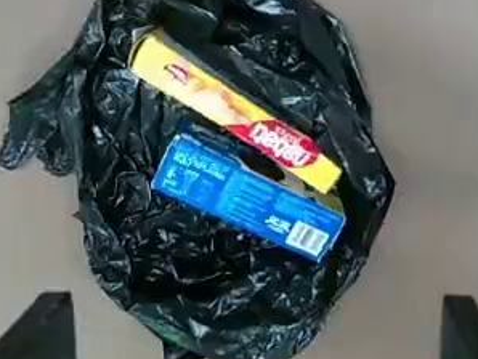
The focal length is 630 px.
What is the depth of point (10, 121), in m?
0.592
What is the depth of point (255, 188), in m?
0.569
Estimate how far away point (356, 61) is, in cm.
60.6
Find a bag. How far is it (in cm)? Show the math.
Location: (198, 263)
Opposite edges: (93, 3), (339, 297)
Span in pixels = sqrt((339 - 93)^2 + (297 - 3)^2) = 383 px
Physical span ≈ 36.4 cm
Depth = focal length * physical span / span in pixels = 630 * 36.4 / 383 = 59.9 cm
